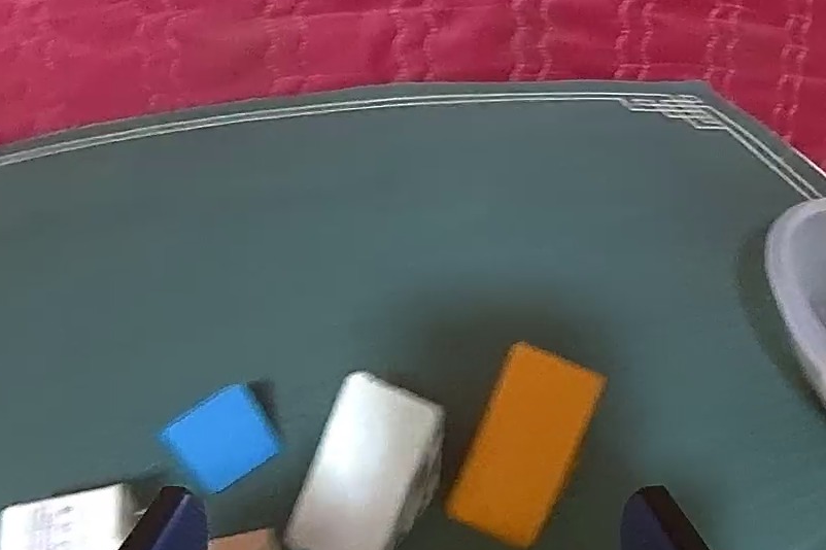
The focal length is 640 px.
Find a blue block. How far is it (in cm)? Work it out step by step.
Pixel: (221, 438)
Endpoints: (199, 404), (245, 475)
Size in pixels = sqrt((245 - 199)^2 + (475 - 404)^2) = 85 px
True size: about 2.8 cm
Depth = focal length * true size / size in pixels = 640 * 2.8 / 85 = 21.1 cm
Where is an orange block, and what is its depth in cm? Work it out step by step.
Pixel: (525, 443)
Endpoints: (489, 535), (562, 358)
Size in pixels = sqrt((562 - 489)^2 + (535 - 358)^2) = 191 px
True size: about 5.9 cm
Depth = focal length * true size / size in pixels = 640 * 5.9 / 191 = 19.8 cm
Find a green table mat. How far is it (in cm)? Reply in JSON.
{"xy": [312, 237], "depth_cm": 31.5}
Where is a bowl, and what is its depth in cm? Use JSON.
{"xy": [817, 268], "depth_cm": 27.8}
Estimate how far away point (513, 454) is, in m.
0.189
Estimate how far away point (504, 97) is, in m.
0.467
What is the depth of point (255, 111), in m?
0.443
